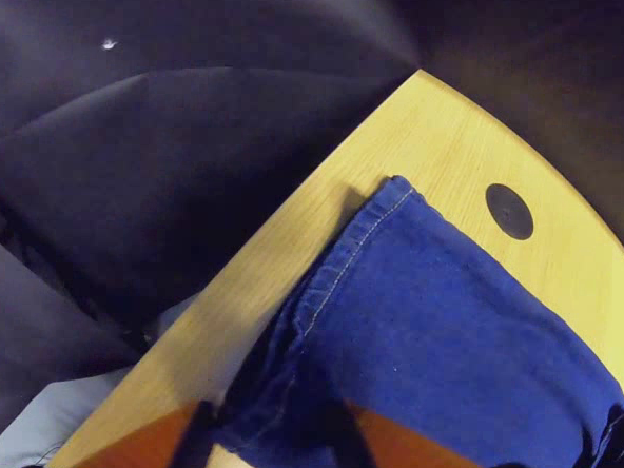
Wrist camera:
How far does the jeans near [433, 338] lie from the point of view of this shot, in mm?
168

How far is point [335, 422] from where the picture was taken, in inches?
4.9

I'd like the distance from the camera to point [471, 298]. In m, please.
0.186

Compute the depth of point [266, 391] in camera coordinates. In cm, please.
13.5

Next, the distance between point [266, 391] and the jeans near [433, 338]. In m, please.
0.095

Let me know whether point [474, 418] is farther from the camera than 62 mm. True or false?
true

